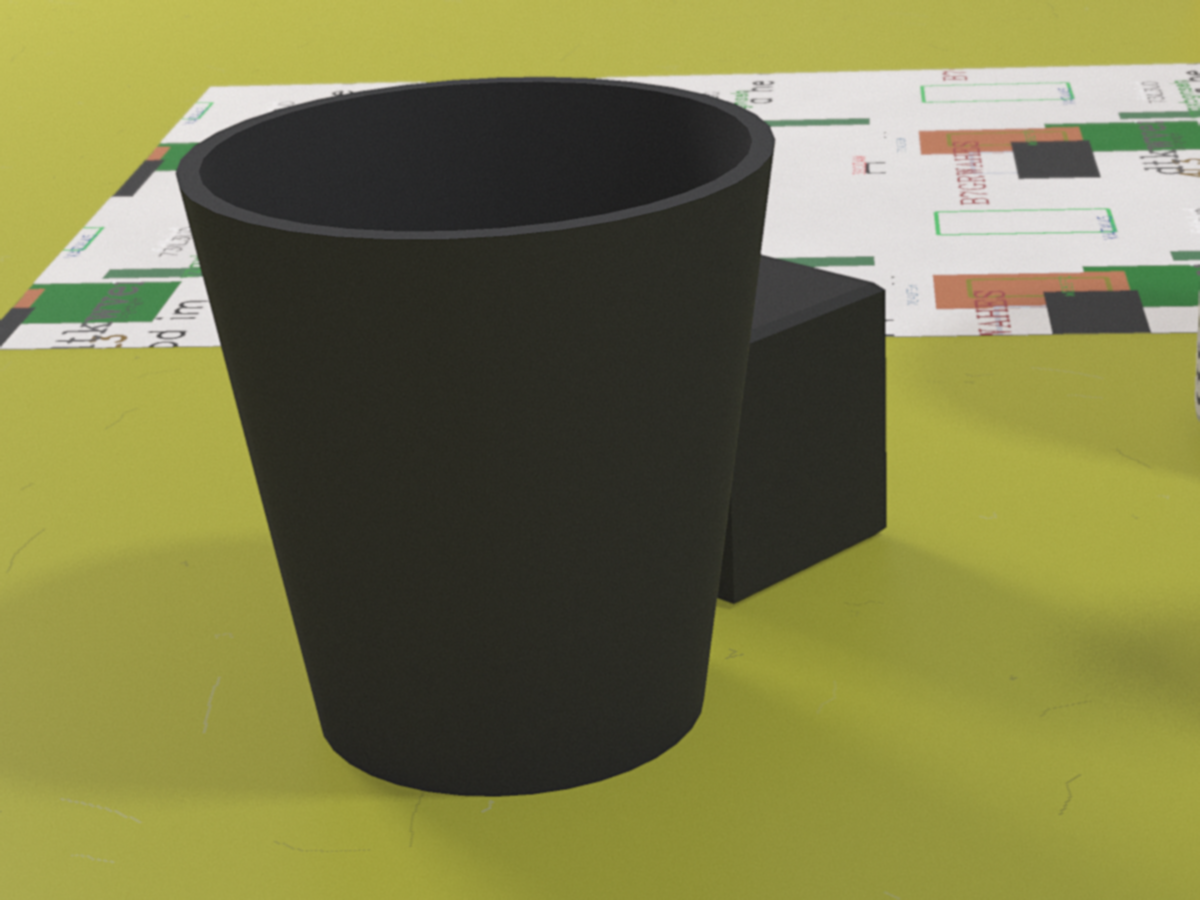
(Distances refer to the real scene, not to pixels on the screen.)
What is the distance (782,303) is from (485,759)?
9.1 cm

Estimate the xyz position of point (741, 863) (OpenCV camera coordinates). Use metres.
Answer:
(0.018, 0.051, 0.326)

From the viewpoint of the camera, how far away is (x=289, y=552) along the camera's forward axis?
34.3 centimetres

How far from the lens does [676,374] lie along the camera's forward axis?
1.064ft

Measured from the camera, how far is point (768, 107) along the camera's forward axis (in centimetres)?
66.7

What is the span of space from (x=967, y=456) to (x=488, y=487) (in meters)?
0.146

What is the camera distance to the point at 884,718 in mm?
360

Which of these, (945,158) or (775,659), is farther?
(945,158)

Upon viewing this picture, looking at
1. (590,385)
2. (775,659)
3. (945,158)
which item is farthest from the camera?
(945,158)

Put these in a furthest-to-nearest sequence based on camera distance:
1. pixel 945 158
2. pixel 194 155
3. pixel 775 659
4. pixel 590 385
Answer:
pixel 945 158
pixel 775 659
pixel 194 155
pixel 590 385

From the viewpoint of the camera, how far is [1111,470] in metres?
0.437

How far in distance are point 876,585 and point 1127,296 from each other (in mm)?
143

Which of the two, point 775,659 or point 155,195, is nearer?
point 775,659

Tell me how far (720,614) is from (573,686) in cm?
5.9

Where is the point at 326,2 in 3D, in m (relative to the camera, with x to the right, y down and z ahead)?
(-0.084, -0.138, 0.811)

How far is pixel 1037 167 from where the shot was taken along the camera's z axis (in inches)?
23.84

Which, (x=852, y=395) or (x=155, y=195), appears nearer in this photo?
(x=852, y=395)

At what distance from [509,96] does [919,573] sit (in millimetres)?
97

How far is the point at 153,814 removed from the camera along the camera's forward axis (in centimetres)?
34.4

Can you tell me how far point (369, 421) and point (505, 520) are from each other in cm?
2.1

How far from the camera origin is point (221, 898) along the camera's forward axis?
32.4cm

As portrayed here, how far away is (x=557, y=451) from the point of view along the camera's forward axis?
320 millimetres

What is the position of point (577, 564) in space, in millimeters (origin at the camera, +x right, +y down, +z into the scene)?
(-3, 14, 329)
